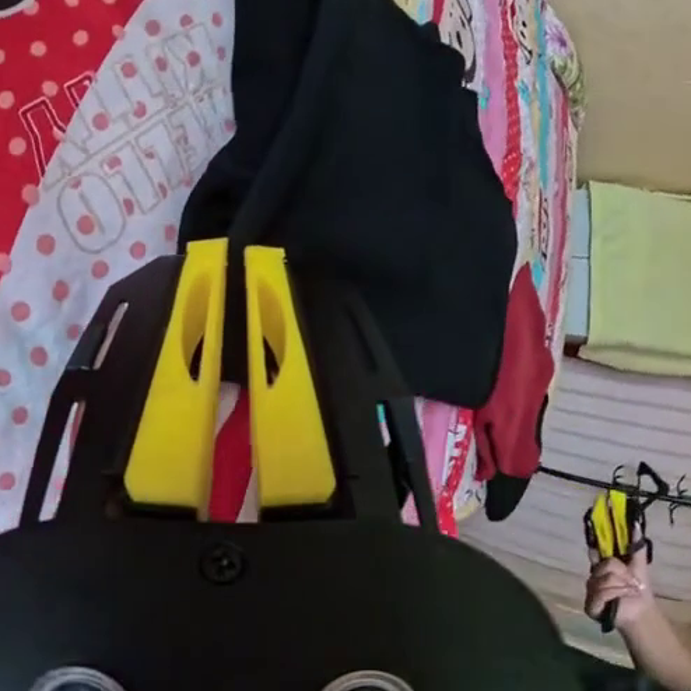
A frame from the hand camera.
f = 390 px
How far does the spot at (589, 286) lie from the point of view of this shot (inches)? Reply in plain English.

80.9 inches.

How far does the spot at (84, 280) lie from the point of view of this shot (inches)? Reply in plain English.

6.0 inches.

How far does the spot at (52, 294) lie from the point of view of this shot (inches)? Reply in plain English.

5.5 inches.

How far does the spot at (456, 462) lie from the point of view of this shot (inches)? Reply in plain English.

24.5 inches.

